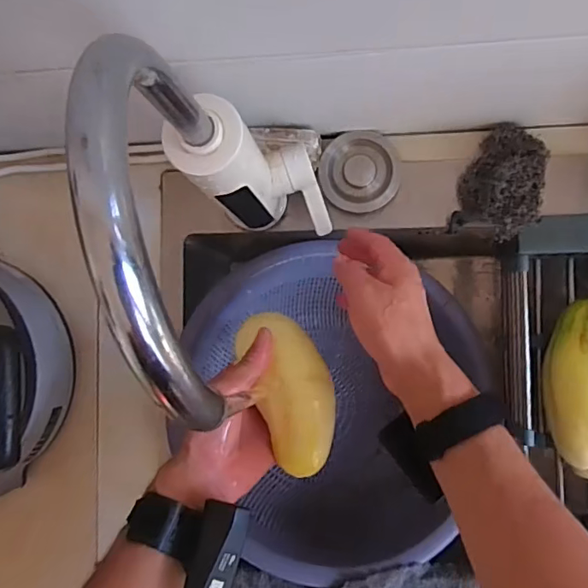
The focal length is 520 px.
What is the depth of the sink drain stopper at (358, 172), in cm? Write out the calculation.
Opposite edges: (358, 130), (358, 214)
Actual span ≈ 8.6 cm
Span in pixels = 214 − 130 = 84 px
Distance from the camera = focal length × actual span ÷ span in pixels = 520 × 8.6 ÷ 84 = 53.2 cm
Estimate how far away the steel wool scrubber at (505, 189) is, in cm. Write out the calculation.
Opposite edges: (518, 125), (495, 240)
Actual span ≈ 11.3 cm
Span in pixels = √((518 − 495)² + (240 − 125)²) = 117 px
Distance from the camera = focal length × actual span ÷ span in pixels = 520 × 11.3 ÷ 117 = 50.2 cm
